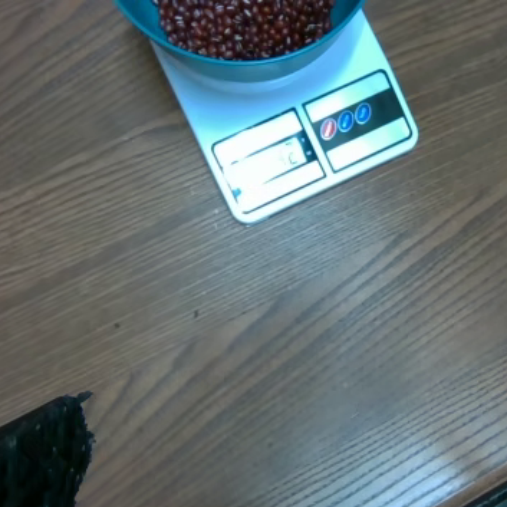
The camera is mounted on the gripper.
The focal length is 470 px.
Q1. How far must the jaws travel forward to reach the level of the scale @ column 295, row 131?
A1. 27.6 centimetres in the pointing direction.

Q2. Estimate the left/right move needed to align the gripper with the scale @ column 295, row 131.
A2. About 1.6 centimetres left, I think.

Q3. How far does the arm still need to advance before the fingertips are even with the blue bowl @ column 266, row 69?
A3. 22.7 centimetres forward.

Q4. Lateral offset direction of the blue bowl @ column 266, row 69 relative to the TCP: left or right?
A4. Easy: left.

